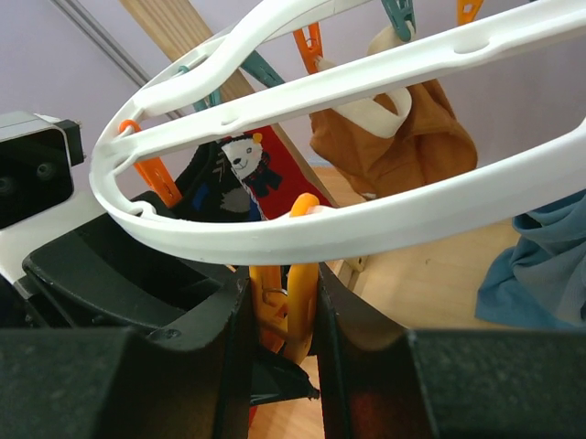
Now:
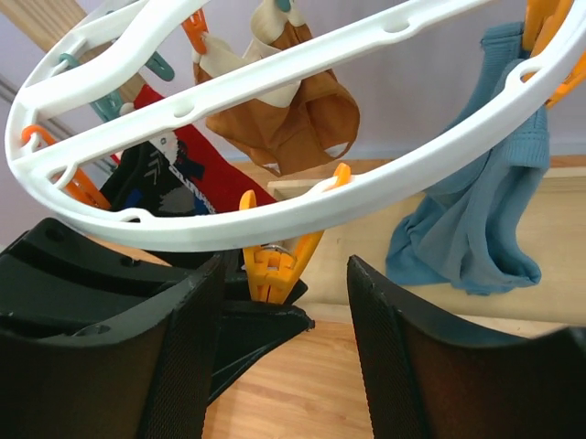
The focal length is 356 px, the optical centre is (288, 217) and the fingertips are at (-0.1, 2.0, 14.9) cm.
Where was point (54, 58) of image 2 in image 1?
[175, 69]
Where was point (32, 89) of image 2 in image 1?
[145, 91]
